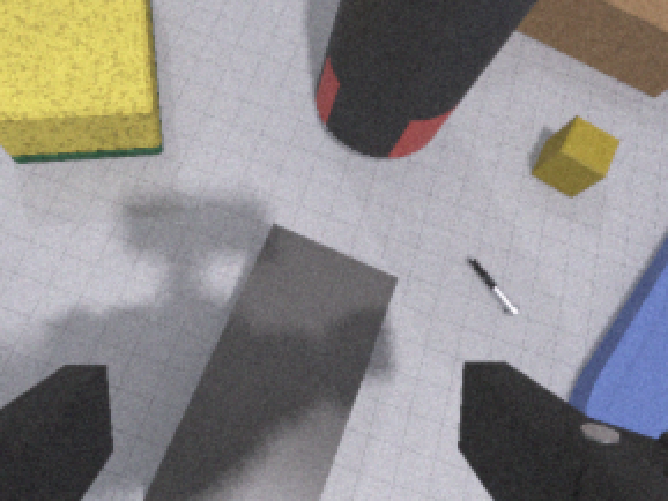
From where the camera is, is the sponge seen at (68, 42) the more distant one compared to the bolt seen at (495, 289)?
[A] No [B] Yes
A
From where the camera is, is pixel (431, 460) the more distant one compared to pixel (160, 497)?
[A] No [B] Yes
B
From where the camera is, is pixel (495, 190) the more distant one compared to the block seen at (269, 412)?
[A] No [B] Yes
B
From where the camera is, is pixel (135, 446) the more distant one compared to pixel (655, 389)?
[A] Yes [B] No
B
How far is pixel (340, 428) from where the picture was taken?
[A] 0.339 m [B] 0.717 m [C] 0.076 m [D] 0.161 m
D
